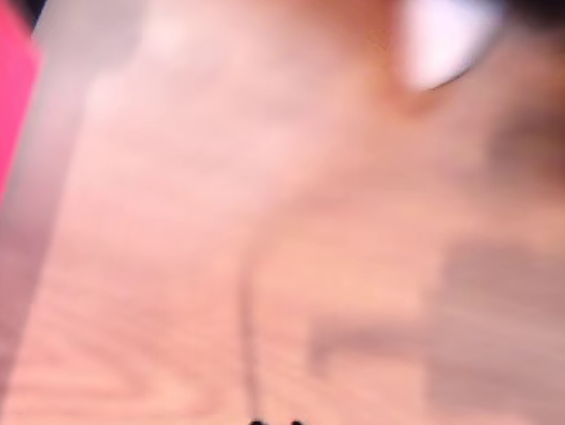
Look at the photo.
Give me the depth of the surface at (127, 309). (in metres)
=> 0.319 m
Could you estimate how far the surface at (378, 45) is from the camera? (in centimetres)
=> 34.2 cm
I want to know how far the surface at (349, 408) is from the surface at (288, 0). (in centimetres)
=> 17.3 cm
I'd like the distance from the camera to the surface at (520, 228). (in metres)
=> 0.335 m
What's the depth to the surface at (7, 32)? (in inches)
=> 11.0 in
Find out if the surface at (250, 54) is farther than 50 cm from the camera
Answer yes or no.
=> no
